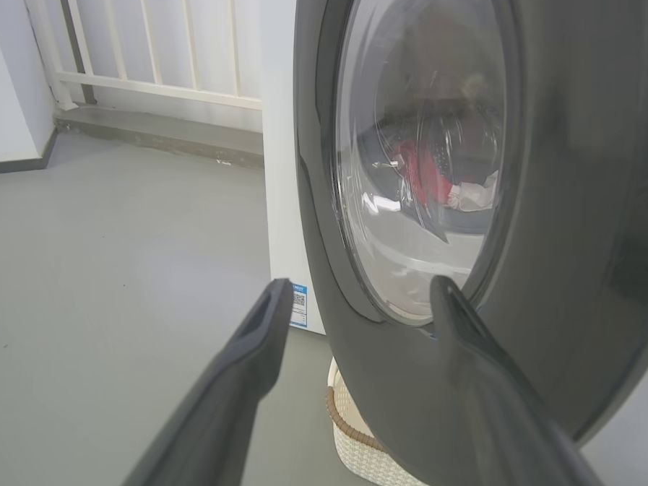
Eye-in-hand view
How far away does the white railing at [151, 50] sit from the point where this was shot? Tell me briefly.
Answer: 1462 mm, roughly.
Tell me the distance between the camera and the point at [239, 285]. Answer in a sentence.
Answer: That's 875 mm.
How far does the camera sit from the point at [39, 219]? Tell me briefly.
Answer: Close to 1113 mm.
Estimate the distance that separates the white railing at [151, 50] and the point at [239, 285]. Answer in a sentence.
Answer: I'd say 1144 mm.
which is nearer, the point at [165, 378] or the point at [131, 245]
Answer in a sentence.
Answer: It looks like the point at [165, 378] is nearer.
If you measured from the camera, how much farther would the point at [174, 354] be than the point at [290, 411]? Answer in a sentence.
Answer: The point at [174, 354] is 103 mm farther back.
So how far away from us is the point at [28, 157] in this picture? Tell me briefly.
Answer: Close to 1399 mm.
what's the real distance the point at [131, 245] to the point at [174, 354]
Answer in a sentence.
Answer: I get 446 mm.
